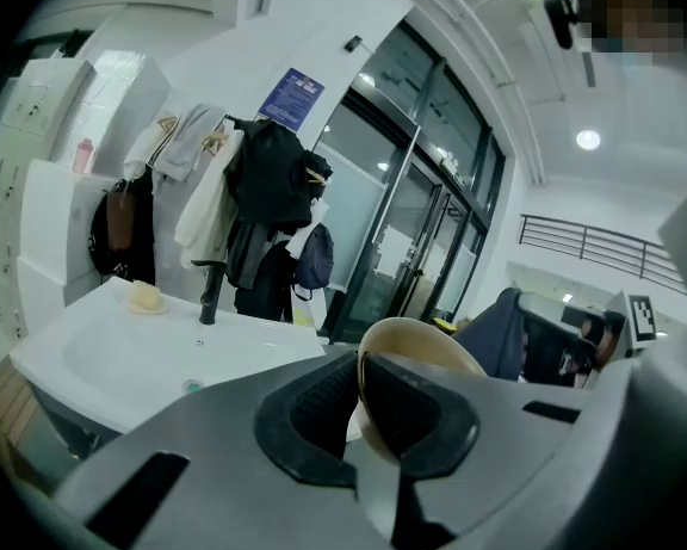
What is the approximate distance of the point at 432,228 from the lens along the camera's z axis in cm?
219.2

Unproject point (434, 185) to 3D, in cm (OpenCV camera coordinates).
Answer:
(121.6, -120.1, 207.2)

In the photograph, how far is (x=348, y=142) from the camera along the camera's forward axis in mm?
1526

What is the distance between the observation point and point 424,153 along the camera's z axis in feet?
5.772

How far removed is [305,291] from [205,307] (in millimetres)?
645

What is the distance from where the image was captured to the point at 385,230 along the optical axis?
1914 mm

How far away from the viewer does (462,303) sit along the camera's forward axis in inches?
122.50

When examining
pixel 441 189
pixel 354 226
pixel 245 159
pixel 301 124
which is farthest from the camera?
pixel 441 189

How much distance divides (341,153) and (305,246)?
118.2 cm

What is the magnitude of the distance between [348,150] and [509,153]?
13.310ft

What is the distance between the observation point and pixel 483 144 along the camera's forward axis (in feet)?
7.696

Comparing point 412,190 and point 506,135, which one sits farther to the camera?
point 506,135

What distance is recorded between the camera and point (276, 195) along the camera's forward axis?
74.2cm

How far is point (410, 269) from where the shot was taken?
2.270 meters

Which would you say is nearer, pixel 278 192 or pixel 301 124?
pixel 278 192

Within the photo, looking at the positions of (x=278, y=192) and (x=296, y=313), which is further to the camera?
(x=296, y=313)

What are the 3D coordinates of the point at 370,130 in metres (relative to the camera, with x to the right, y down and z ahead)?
(0.265, -1.542, 1.577)

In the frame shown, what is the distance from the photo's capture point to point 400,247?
6.850 ft

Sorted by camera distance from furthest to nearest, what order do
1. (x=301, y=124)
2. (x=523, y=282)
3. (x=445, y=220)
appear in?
1. (x=523, y=282)
2. (x=445, y=220)
3. (x=301, y=124)

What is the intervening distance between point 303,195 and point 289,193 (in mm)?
74

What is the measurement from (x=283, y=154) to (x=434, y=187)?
2125mm

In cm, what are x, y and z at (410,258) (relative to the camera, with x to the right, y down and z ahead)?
(87.1, -21.3, 222.3)

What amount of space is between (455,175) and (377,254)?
162.6 centimetres
